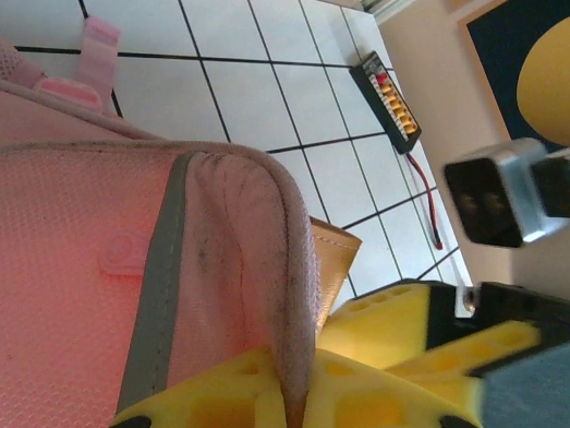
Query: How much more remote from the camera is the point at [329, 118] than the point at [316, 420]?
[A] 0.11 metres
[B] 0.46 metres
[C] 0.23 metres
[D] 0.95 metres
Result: [B] 0.46 metres
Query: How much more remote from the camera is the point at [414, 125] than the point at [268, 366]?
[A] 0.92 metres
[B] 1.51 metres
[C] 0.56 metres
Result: [C] 0.56 metres
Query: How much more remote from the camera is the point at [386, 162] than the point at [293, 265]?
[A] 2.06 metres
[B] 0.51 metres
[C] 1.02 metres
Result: [B] 0.51 metres
